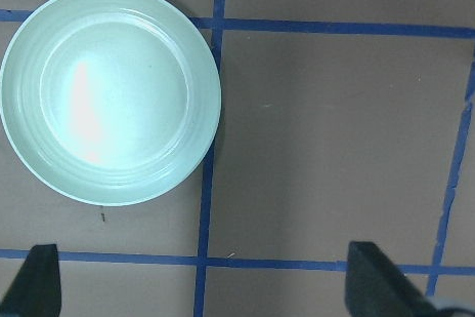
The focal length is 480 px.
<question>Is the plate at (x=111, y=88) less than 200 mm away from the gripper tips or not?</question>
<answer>no</answer>
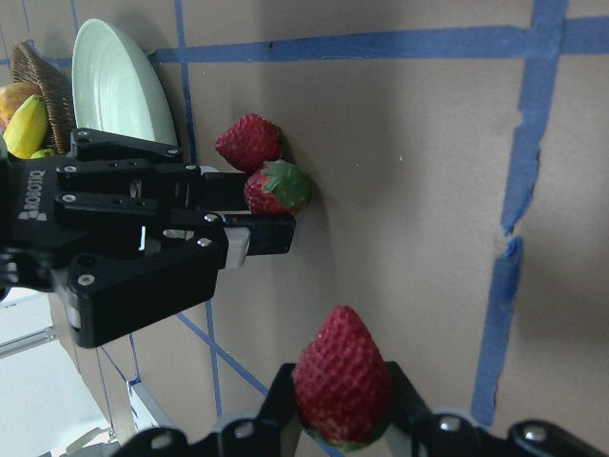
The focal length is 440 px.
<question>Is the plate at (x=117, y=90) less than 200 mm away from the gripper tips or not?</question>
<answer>no</answer>
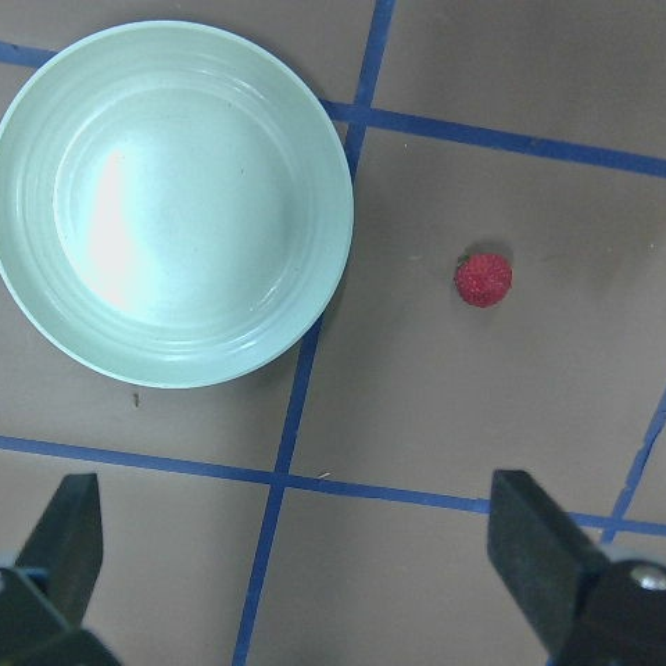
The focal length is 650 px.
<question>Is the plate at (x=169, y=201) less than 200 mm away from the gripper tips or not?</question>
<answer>no</answer>
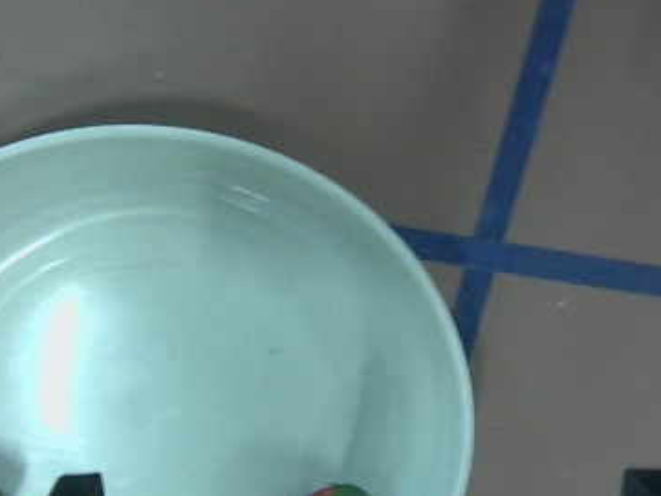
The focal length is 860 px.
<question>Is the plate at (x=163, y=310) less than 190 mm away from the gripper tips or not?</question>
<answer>yes</answer>
